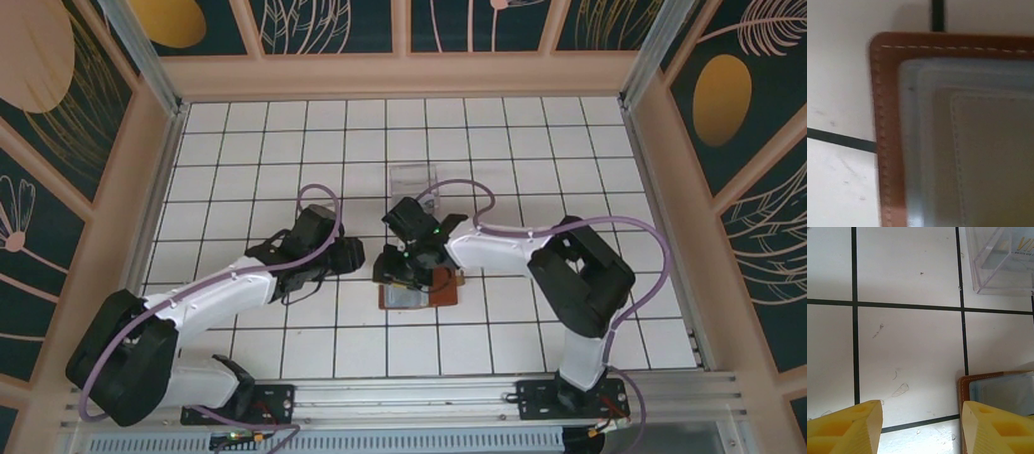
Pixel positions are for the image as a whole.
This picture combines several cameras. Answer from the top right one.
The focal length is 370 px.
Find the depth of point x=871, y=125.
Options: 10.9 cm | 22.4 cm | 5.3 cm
10.9 cm
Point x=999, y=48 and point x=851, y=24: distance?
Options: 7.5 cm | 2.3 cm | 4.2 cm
4.2 cm
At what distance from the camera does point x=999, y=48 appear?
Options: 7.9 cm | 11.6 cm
7.9 cm
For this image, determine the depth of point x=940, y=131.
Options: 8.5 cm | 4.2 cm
8.5 cm
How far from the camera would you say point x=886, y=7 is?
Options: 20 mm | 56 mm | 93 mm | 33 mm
93 mm
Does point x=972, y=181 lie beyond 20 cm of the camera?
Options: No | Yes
No
